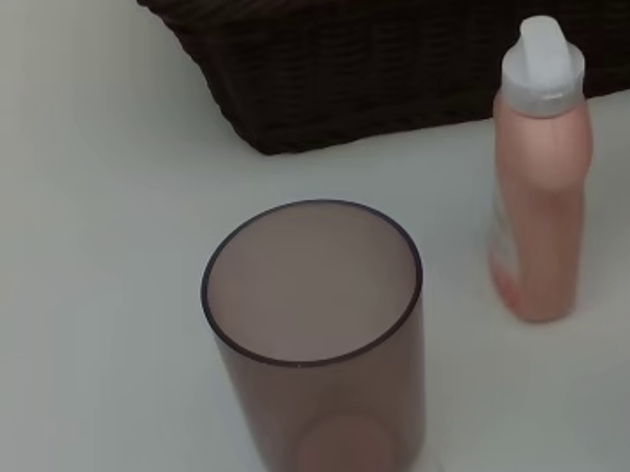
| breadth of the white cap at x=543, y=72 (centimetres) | 2.7 |
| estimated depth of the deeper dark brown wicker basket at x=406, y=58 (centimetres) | 48.0 |
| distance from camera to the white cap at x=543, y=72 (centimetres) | 36.4 |
